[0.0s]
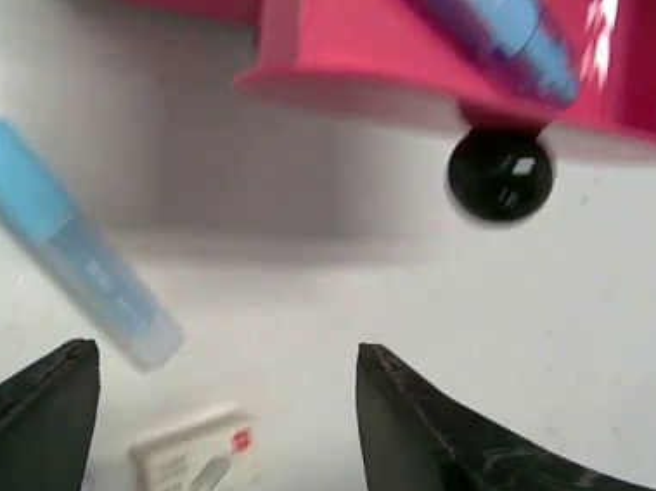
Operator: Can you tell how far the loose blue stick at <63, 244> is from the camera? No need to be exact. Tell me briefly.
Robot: Estimated at 25 centimeters.
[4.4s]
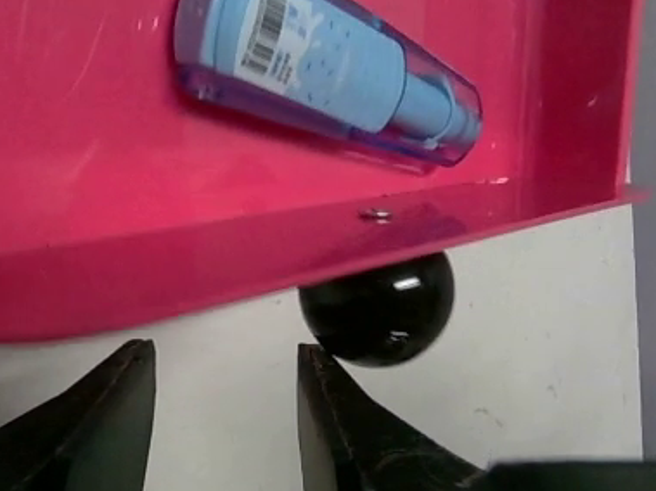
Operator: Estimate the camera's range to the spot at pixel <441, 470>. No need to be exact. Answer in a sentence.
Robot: I'd say 8 centimeters.
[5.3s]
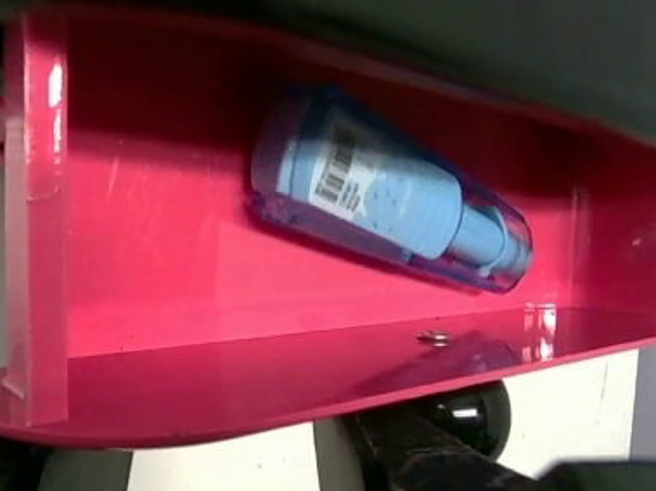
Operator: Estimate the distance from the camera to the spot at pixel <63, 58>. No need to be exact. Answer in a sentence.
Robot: It's 8 centimeters away.
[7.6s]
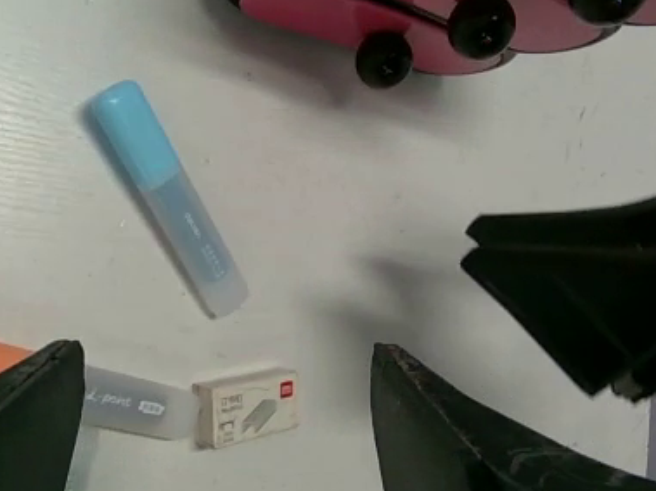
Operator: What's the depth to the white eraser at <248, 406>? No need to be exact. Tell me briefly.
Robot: Close to 33 centimeters.
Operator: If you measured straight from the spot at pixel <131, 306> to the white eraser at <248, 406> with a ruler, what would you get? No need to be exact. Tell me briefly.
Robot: ~8 centimeters
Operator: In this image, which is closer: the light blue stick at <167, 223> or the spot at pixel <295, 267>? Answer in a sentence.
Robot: The light blue stick at <167, 223> is nearer the lens.
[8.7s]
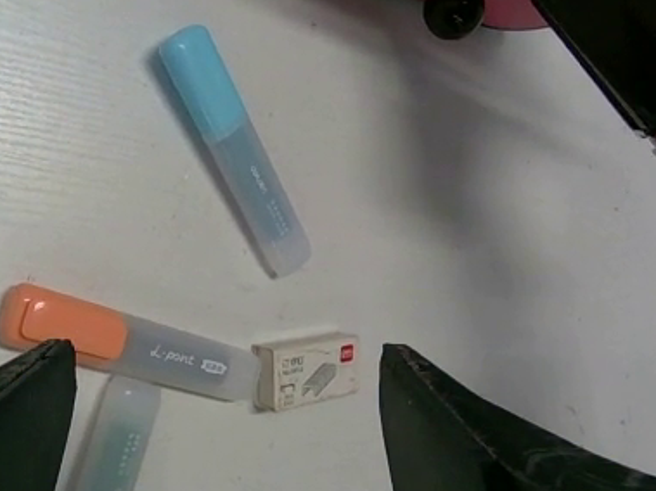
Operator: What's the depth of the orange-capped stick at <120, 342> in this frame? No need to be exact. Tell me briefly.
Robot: Roughly 26 centimeters from the viewpoint.
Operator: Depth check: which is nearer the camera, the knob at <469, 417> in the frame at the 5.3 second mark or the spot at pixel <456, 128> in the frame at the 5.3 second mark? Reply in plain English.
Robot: Going with the knob at <469, 417> in the frame at the 5.3 second mark.
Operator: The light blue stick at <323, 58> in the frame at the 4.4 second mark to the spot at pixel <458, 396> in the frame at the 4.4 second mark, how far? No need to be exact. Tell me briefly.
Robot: Somewhere around 32 centimeters.
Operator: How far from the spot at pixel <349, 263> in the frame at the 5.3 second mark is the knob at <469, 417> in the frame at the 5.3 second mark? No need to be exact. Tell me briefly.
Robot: Close to 4 centimeters.
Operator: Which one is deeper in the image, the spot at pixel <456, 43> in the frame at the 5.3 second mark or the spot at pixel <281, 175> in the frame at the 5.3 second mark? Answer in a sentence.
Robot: The spot at pixel <281, 175> in the frame at the 5.3 second mark is the more distant one.
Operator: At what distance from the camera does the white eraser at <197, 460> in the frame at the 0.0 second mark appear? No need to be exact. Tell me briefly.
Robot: 28 centimeters from the camera.
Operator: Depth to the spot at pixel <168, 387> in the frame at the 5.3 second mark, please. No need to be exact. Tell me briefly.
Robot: Somewhere near 9 centimeters.
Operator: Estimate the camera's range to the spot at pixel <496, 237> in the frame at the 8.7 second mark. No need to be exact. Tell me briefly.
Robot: Estimated at 45 centimeters.
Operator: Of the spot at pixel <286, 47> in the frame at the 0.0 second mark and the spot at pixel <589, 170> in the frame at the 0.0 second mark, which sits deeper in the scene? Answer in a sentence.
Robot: The spot at pixel <589, 170> in the frame at the 0.0 second mark is further.
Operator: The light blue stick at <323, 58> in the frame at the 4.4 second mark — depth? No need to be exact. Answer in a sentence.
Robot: I'd say 13 centimeters.
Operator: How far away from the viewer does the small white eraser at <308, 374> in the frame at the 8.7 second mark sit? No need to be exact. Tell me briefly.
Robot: Roughly 32 centimeters.
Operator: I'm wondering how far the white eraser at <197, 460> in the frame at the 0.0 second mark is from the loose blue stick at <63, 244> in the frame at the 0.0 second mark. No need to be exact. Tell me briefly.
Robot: Just about 11 centimeters.
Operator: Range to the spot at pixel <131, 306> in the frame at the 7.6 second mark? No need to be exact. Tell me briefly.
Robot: Somewhere near 30 centimeters.
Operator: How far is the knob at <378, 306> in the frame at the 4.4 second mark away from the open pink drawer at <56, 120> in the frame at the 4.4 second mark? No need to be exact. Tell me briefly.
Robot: Approximately 6 centimeters.
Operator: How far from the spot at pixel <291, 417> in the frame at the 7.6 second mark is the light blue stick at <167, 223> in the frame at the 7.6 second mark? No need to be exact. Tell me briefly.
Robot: Best guess: 12 centimeters.
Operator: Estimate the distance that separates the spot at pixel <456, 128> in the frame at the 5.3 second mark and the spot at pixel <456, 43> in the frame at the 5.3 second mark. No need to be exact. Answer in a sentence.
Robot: The distance is about 8 centimeters.
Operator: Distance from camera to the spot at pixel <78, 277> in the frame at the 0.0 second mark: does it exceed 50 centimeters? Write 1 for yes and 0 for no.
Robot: 0
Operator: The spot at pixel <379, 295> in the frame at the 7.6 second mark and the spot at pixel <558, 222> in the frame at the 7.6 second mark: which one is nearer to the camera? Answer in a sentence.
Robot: The spot at pixel <558, 222> in the frame at the 7.6 second mark is nearer.
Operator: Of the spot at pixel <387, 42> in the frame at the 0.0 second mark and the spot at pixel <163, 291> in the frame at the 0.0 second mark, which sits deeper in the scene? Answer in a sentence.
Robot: The spot at pixel <163, 291> in the frame at the 0.0 second mark is deeper.
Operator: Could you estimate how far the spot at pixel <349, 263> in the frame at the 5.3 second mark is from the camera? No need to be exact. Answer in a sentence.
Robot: The camera is 15 centimeters from the spot at pixel <349, 263> in the frame at the 5.3 second mark.
